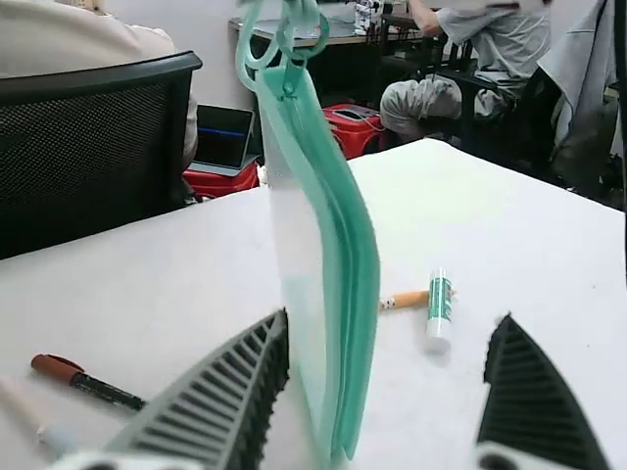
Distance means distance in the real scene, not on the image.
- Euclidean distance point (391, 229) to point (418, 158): 22.1 cm
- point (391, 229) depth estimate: 54.7 cm
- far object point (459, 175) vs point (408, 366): Point (459, 175)
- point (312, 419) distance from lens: 33.4 cm
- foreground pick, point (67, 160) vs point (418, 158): Point (67, 160)
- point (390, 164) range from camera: 70.2 cm
